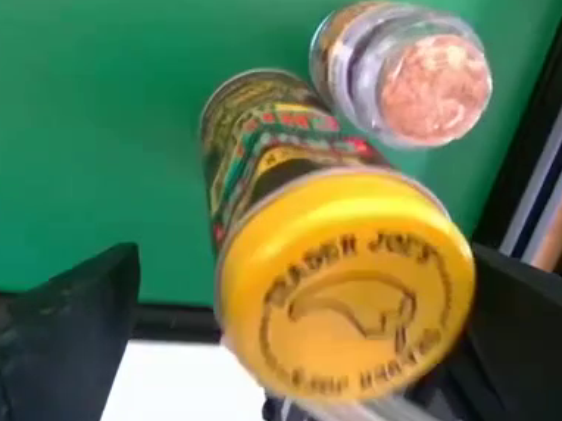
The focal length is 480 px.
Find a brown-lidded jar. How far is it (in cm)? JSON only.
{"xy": [408, 71], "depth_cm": 12.7}
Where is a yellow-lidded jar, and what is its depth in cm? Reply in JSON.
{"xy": [342, 290], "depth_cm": 8.4}
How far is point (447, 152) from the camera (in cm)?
20.6
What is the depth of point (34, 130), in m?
0.18
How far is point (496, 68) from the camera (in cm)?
19.1
